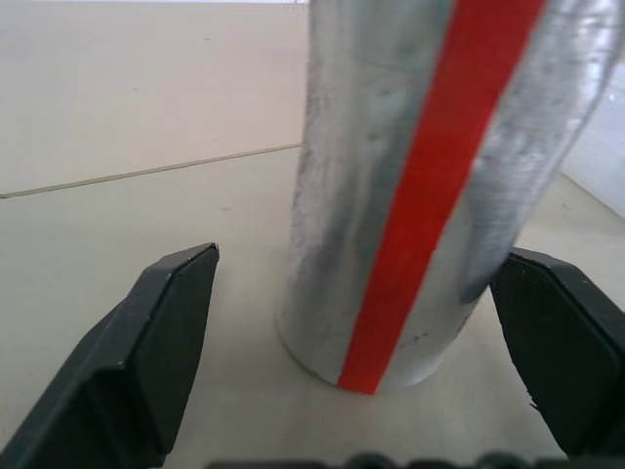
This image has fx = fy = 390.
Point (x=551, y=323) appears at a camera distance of 2.8 inches.
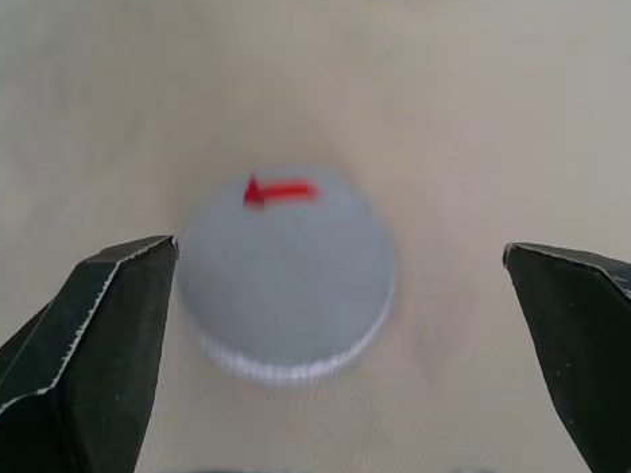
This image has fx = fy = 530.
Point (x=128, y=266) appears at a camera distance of 3.1 inches.
